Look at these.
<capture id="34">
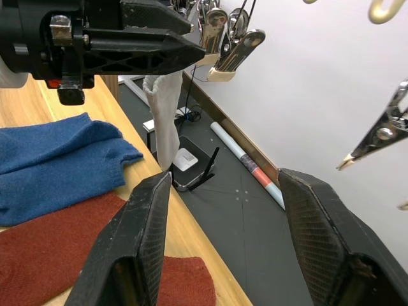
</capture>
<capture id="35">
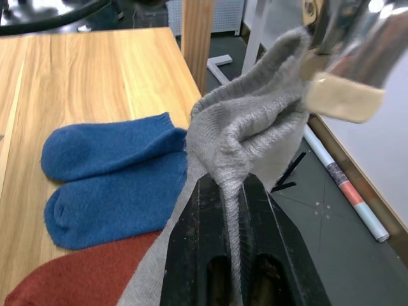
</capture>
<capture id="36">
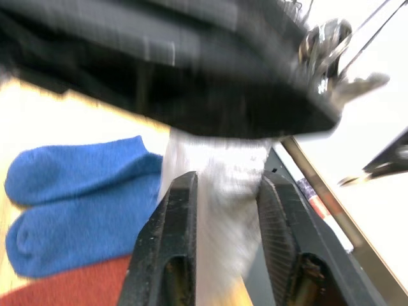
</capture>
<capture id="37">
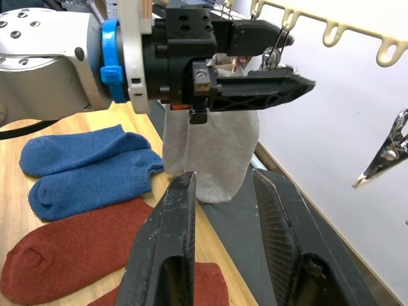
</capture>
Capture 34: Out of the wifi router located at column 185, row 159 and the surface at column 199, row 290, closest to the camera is the surface at column 199, row 290.
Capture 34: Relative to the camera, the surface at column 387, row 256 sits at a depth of 6 cm.
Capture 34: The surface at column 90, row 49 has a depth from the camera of 12 cm.
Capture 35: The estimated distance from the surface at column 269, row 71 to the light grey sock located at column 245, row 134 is 5 cm.
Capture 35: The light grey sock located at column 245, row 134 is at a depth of 9 cm.
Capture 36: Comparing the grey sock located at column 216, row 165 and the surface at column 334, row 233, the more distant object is the grey sock located at column 216, row 165.
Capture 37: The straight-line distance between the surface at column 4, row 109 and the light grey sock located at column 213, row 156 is 20 cm.
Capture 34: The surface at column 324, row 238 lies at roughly 7 cm from the camera.
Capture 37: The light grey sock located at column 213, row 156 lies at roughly 29 cm from the camera.
